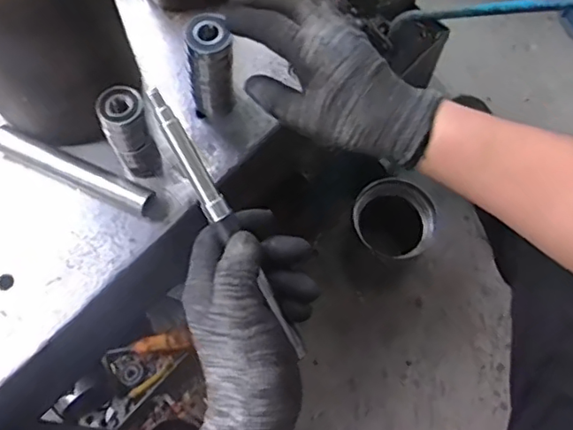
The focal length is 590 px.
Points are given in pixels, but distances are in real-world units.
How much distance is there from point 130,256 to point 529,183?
1.075 feet

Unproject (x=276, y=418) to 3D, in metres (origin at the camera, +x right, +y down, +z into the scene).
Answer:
(-0.006, 0.124, 0.359)

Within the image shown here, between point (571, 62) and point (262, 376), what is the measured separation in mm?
1070

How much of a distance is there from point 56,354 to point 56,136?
0.456 metres

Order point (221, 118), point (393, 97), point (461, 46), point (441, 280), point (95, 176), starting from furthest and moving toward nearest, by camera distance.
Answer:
point (461, 46)
point (441, 280)
point (221, 118)
point (95, 176)
point (393, 97)

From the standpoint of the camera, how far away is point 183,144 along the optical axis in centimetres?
38.5

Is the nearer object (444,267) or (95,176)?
(95,176)

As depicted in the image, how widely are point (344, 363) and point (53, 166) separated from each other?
1.862 ft

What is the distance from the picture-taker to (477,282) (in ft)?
3.203

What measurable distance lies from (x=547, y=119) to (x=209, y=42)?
0.866 m

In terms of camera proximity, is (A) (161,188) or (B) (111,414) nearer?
(A) (161,188)

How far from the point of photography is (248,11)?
1.453ft

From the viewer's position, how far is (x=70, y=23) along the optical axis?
446mm

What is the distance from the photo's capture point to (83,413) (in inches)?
33.20

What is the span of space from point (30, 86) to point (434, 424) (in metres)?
0.737

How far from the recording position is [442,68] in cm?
112.9

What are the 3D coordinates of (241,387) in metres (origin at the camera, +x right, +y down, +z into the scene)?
(-0.027, 0.104, 0.354)

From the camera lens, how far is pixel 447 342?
938mm

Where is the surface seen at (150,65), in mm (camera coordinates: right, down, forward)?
(-143, -159, 625)

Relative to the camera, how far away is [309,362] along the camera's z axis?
904 millimetres

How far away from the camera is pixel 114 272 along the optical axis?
1.637ft

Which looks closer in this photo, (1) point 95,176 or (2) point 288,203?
(1) point 95,176

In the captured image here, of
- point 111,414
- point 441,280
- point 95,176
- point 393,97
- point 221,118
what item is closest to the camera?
point 393,97
